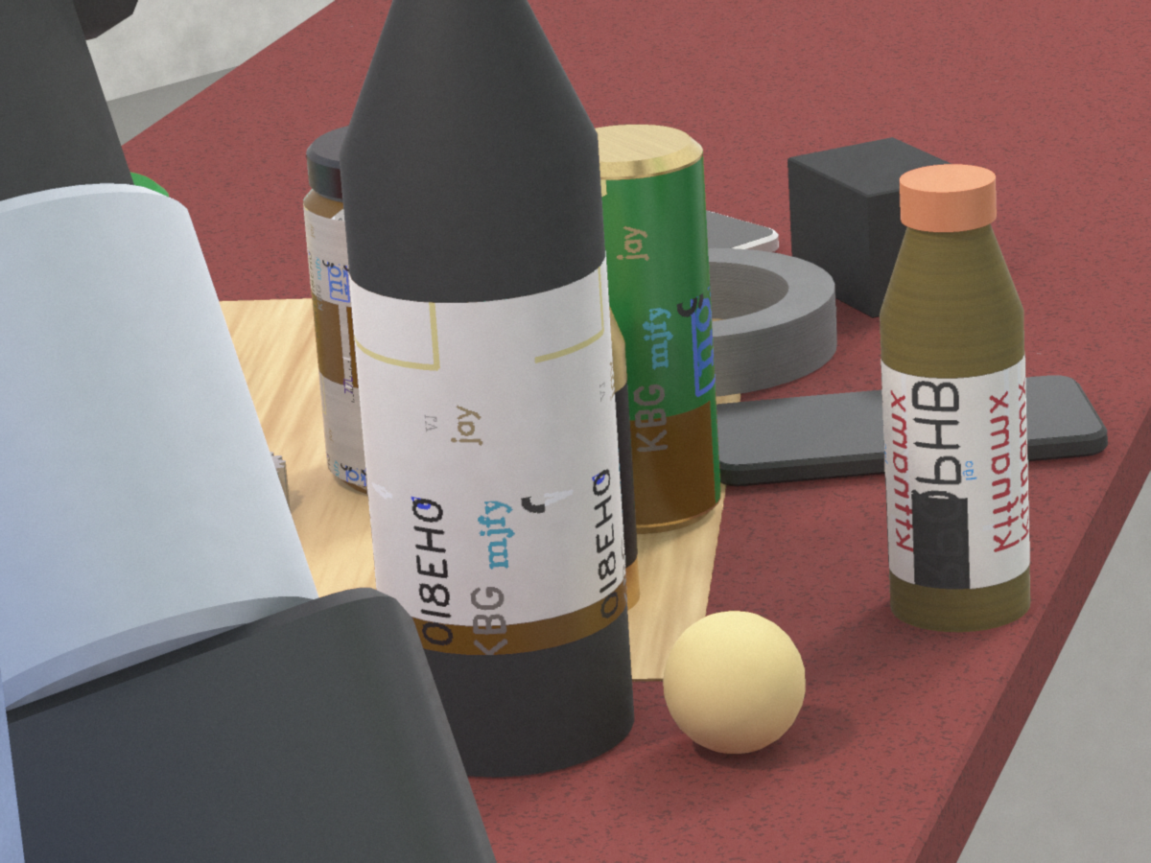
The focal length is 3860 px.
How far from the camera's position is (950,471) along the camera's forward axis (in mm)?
1219

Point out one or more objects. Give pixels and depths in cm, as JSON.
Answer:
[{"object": "ball", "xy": [734, 682], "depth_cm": 113.9}]

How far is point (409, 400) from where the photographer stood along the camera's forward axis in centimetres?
112.1

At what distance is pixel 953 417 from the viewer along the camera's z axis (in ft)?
3.979

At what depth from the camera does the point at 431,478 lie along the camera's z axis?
3.696 feet

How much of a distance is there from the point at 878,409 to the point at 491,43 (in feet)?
1.174

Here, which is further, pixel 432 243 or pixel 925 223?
pixel 925 223

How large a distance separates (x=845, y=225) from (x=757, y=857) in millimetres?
491

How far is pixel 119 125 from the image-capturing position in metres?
5.298

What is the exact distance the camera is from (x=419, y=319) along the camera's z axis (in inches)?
43.67

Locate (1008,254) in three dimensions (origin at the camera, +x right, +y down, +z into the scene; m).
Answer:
(0.180, -0.074, 1.603)

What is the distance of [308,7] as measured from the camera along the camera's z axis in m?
5.624

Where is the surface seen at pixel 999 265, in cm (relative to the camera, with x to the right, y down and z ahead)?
(13.3, -5.2, 121.1)

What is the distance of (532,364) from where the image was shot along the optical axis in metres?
1.114

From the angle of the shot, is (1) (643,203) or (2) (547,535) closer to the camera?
(2) (547,535)

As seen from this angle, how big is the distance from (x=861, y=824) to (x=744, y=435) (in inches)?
11.93

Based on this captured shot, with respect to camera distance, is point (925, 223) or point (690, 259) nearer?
point (925, 223)

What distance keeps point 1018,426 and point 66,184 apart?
2.033 feet
